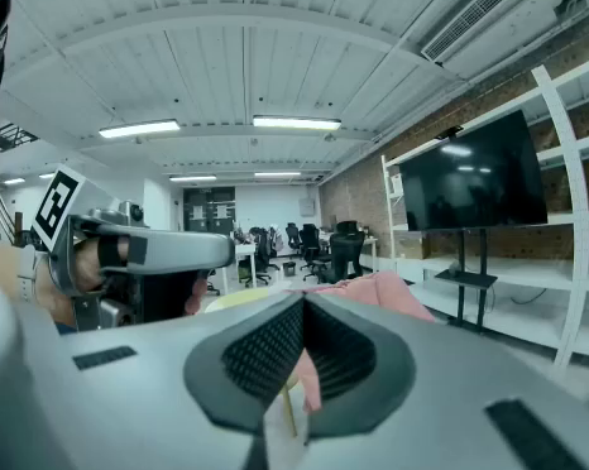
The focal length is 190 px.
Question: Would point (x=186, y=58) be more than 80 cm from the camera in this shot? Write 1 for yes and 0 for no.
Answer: 1

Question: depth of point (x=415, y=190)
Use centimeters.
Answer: 155.4 cm

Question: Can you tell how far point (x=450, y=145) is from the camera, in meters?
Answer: 1.096 m

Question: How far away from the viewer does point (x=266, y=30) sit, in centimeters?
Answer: 108.3 cm

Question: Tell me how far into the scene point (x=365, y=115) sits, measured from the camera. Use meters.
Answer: 2.532 m

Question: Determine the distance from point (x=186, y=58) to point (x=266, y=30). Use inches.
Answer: 33.2 in

